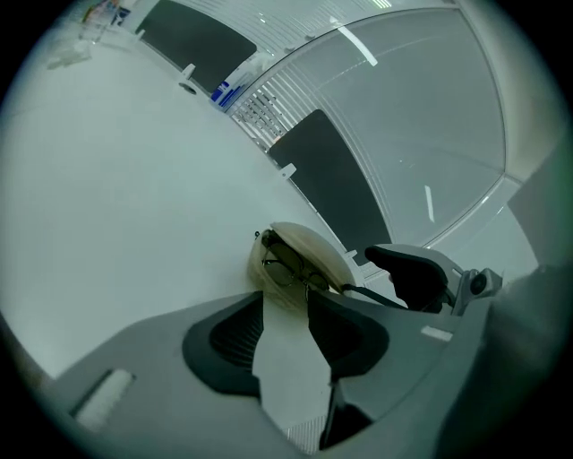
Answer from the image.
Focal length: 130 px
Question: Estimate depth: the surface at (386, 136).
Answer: 39.7 centimeters

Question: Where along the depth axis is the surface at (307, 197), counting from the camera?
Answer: 52.6 centimeters

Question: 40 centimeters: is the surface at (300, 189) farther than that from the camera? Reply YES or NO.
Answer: YES

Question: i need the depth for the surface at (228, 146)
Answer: 25.7 centimeters

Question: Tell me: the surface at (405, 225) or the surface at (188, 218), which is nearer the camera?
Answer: the surface at (188, 218)

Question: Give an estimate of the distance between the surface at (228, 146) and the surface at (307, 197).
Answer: 34.5 centimeters

